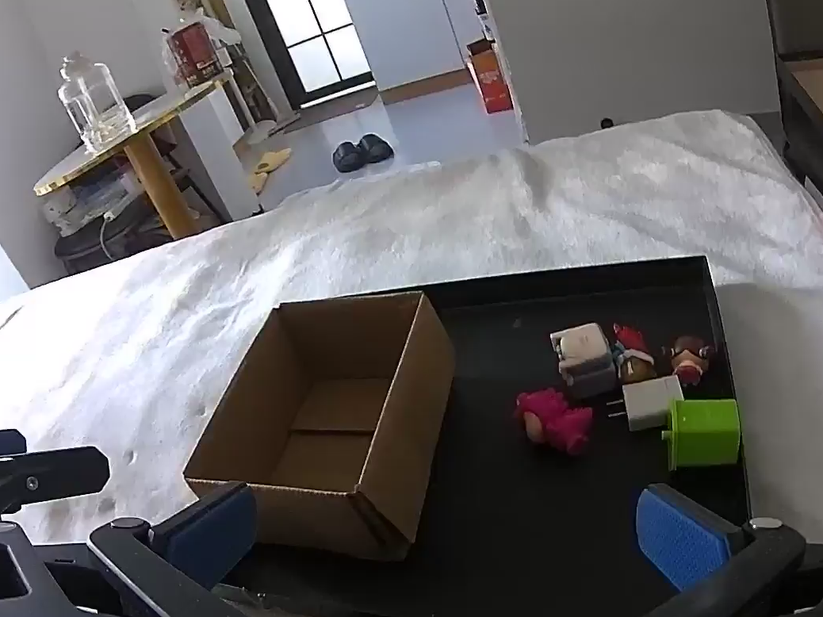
**Question:** The small red figurine at column 545, row 414 length? I need it in cm. Format: JSON
**Answer:** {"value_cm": 5.7}

**Question:** which is nearer, the green block at column 704, row 435 or the small beige cube toy at column 585, row 356
Format: JSON
**Answer:** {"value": "green block"}

**Question:** What width must the gripper clear to close on the small red figurine at column 545, row 414? I need it in cm. Format: JSON
**Answer:** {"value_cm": 3.9}

